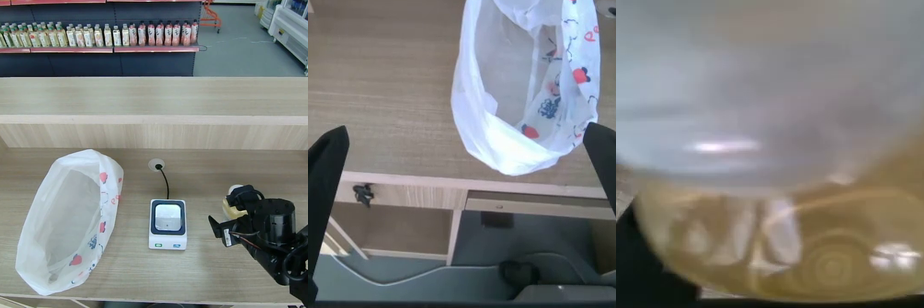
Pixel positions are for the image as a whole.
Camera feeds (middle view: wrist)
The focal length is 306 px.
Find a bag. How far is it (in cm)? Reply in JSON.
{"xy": [529, 78], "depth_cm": 49.0}
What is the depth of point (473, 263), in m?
1.02
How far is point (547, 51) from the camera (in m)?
0.51
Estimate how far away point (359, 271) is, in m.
1.01
